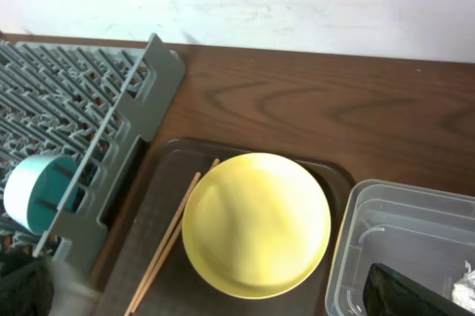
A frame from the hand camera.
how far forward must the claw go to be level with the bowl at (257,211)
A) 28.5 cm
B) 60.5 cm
A
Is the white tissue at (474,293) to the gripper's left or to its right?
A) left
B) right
B
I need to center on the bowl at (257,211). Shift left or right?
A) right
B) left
A
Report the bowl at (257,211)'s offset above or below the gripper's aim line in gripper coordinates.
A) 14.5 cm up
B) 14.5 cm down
B
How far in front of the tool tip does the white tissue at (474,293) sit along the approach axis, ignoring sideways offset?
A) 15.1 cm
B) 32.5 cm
A
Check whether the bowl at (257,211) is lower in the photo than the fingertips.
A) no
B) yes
A
